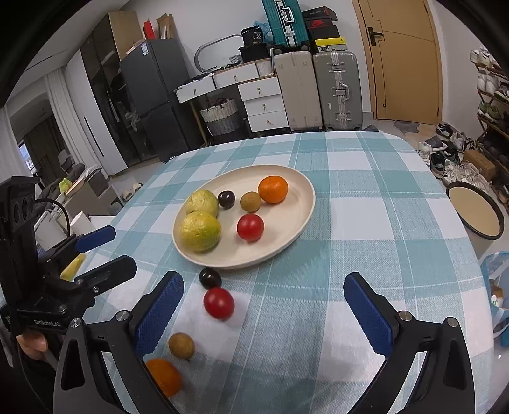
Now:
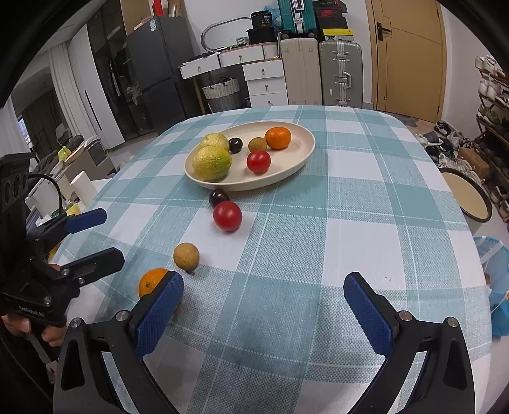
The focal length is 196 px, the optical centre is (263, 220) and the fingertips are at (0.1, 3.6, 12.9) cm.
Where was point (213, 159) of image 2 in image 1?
[199, 233]
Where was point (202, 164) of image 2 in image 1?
[188, 238]
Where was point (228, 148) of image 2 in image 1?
[217, 209]
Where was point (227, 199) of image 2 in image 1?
[218, 280]
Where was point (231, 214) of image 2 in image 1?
[221, 304]
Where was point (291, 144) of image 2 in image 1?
[289, 195]
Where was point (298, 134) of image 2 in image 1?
[296, 180]
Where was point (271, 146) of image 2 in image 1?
[266, 200]
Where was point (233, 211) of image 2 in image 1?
[224, 301]
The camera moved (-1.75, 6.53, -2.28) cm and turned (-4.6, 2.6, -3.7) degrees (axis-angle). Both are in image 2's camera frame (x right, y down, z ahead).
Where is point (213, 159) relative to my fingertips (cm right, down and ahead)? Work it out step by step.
In image 1: (199, 233)
Lens distortion: small
Corrected for the turn = (199, 233) rotated by (4.6, -2.6, 3.7) degrees = (189, 213)
Disparity in y = 213 - 159 = 54 px
Pixels from centre = 213 - 220 = -7 px
Depth = (focal length * move down - pixels from centre * move ahead) / disparity = (196 * 6.53 - (-7) * (-2.28)) / 54 = (1279.88 - 15.96) / 54 = 1263.92 / 54 = 23.4 cm
Right of the camera: about -6.4 cm
Down from the camera: about -7.7 cm
Offset = (right, down, depth) - fingertips = (-6.4, -7.7, 23.4) - (0.1, 3.6, 12.9) = (-6.5, -11.3, 10.5) cm
Between the fingers? no
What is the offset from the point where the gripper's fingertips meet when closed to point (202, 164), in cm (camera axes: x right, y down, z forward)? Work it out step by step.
In image 1: (188, 238)
Lens distortion: too large to triangulate
Depth by eye: about 22.7 cm
Right of the camera: about -7.6 cm
Down from the camera: about -7.0 cm
Offset = (right, down, depth) - fingertips = (-7.6, -7.0, 22.7) - (0.1, 3.6, 12.9) = (-7.7, -10.6, 9.8) cm
Between the fingers? no
